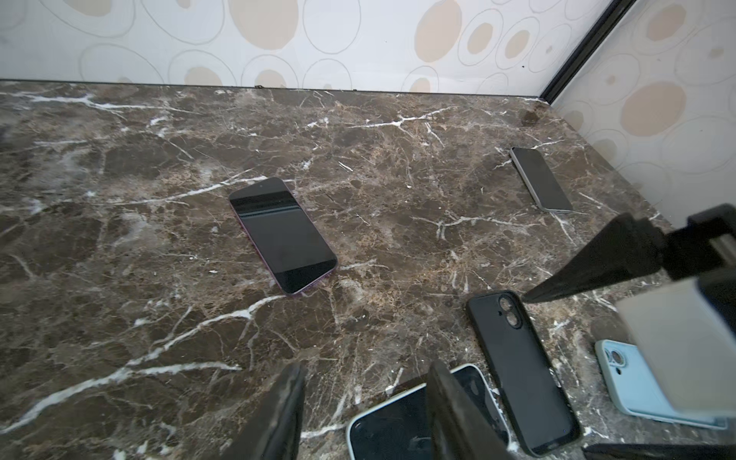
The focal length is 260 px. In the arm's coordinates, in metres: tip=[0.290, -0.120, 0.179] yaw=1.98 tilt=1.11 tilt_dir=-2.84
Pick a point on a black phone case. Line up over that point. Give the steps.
Black phone case: pixel (545, 424)
Spot straight below the gripper: (321, 410)
Error right in the image: about 0.229 m
Error up in the image: about -0.010 m
Image right, in the arm's axes = (cos(yaw), sin(yaw)) = (cos(1.98), sin(1.98)) = (-0.398, 0.917)
Image up, in the arm's axes = (-sin(yaw), cos(yaw)) = (-0.917, -0.398)
Move = error right * image right + error up * image up = 0.229 * (-0.398, 0.917) + (-0.010) * (-0.917, -0.398) = (-0.082, 0.214) m
New position = tip + move = (0.290, -0.120) + (-0.082, 0.214) = (0.208, 0.094) m
Length of the move = sqrt((-0.082)^2 + 0.214^2) = 0.229 m
Lined up before moving (within 0.02 m)? 0.229 >= 0.02, so no
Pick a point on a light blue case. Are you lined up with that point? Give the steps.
Light blue case: pixel (634, 391)
Spot straight below the gripper: (321, 410)
Error right in the image: about 0.368 m
Error up in the image: about 0.018 m
Image right, in the arm's axes = (cos(yaw), sin(yaw)) = (cos(1.98), sin(1.98)) = (-0.398, 0.917)
Image up, in the arm's axes = (-sin(yaw), cos(yaw)) = (-0.917, -0.398)
Move = error right * image right + error up * image up = 0.368 * (-0.398, 0.917) + 0.018 * (-0.917, -0.398) = (-0.163, 0.330) m
New position = tip + move = (0.290, -0.120) + (-0.163, 0.330) = (0.127, 0.210) m
Length of the move = sqrt((-0.163)^2 + 0.330^2) = 0.368 m
Lined up (within 0.02 m)? 0.368 >= 0.02, so no
